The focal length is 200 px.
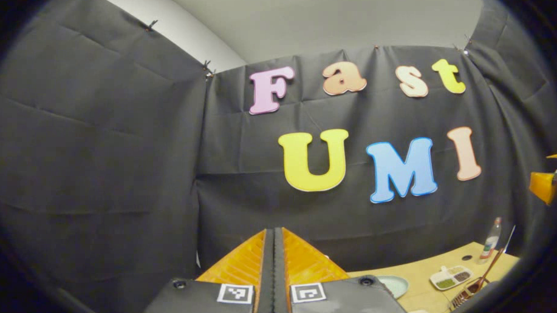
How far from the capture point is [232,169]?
3.389ft

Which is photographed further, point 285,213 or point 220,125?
point 220,125

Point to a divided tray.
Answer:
(451, 277)

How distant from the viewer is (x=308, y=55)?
3.600 feet

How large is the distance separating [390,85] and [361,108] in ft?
0.793

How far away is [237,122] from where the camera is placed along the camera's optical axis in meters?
1.123

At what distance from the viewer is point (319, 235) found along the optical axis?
82.1 centimetres

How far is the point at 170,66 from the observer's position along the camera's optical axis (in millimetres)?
949

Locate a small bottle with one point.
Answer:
[490, 238]

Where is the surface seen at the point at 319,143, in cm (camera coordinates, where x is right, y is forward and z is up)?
(20.1, 92.4, 7.0)

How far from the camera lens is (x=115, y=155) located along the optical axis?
0.623 meters

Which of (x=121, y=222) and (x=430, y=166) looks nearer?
(x=121, y=222)

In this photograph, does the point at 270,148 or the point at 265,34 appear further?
the point at 265,34

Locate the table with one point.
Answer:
(427, 279)

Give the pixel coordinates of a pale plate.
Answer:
(396, 284)

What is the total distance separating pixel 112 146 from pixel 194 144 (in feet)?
1.832

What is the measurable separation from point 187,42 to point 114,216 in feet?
7.303

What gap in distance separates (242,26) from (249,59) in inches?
31.76

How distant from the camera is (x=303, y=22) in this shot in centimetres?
199.9

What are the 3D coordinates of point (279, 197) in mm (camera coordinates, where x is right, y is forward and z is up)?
(7, 919, -226)

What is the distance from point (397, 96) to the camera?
0.829 metres
